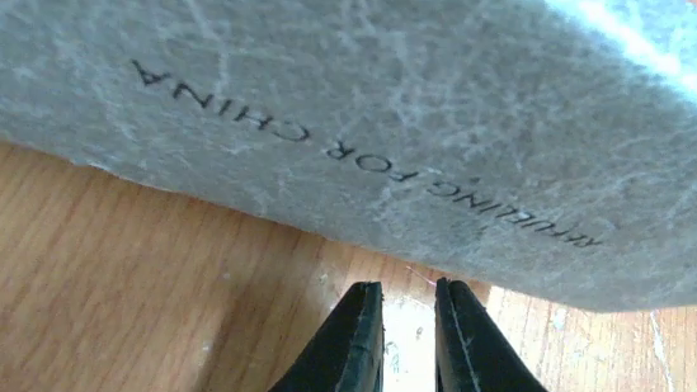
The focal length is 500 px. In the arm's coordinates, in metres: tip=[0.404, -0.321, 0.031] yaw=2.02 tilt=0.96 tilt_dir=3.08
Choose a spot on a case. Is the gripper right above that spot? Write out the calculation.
Case: at (382, 15)
Spot straight below the gripper: (358, 314)
Gap right in the image ≈ -0.041 m, after correcting for the viewing angle (in raw pixels, the point is right of the landing spot)
Gap up in the image ≈ 0.020 m
Image right, in the arm's axes = (cos(yaw), sin(yaw)) = (cos(2.02), sin(2.02)) = (-0.434, 0.901)
Image up, in the arm's axes = (-sin(yaw), cos(yaw)) = (-0.901, -0.434)
Move = gap right × image right + gap up × image up = -0.041 × (-0.434, 0.901) + 0.020 × (-0.901, -0.434) = (0.000, -0.046) m
Target = tip + move = (0.404, -0.321) + (0.000, -0.046) = (0.404, -0.367) m
Length of the move = √(0.000² + (-0.046)²) = 0.046 m
Lined up (within 0.02 m)? 0.046 ≥ 0.02, so no
